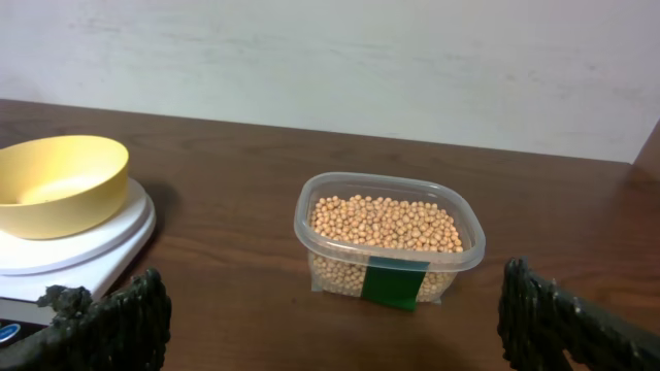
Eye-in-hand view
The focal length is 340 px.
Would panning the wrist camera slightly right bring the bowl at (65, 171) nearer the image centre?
No.
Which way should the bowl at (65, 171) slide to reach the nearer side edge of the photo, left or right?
Left.
